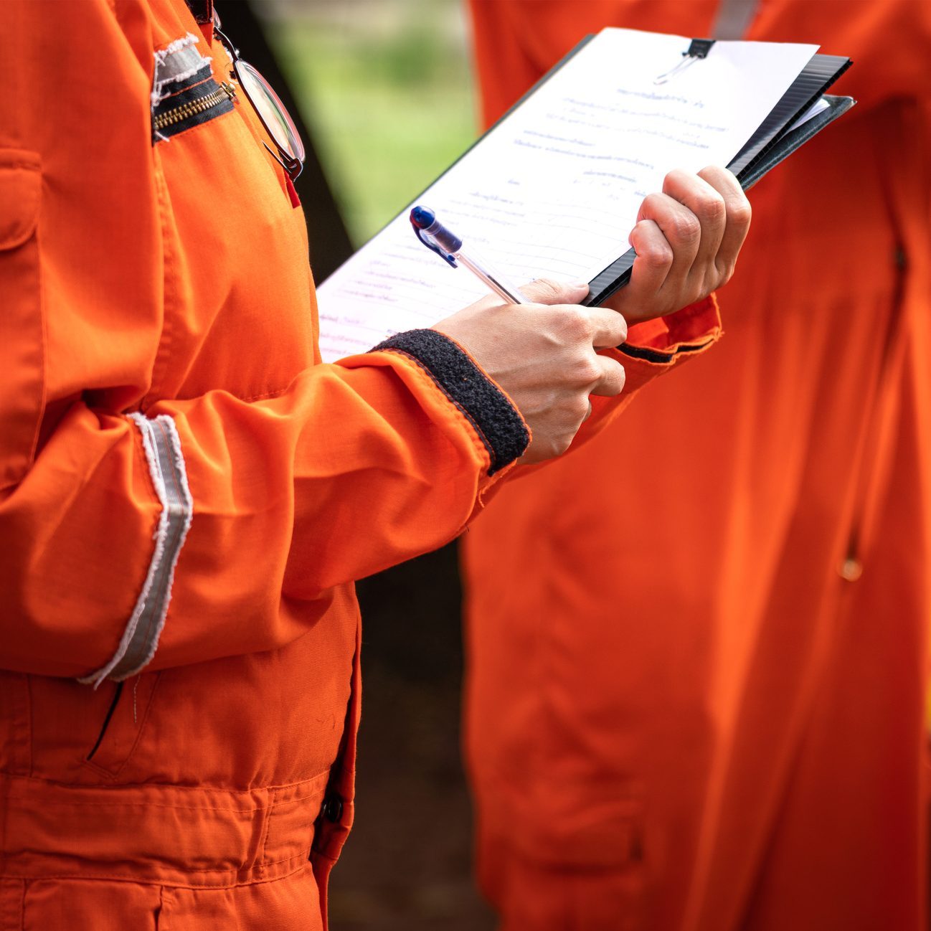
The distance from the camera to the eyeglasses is 109 cm.
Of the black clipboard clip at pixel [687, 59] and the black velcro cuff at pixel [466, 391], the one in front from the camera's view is the black velcro cuff.
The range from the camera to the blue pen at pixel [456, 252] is 103 cm.
